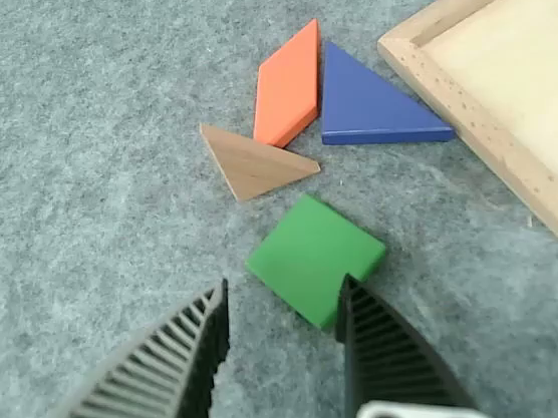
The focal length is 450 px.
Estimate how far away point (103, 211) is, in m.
0.17
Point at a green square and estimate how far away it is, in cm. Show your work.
Location: (315, 259)
Opposite edges: (284, 300), (346, 217)
Apparent size = √((346 − 284)² + (300 − 217)²) = 104 px
Physical size ≈ 3.1 cm
Distance from the camera = focal length × physical size / apparent size = 450 × 3.1 / 104 = 13.4 cm
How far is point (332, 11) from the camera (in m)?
0.19
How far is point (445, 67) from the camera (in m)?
0.15
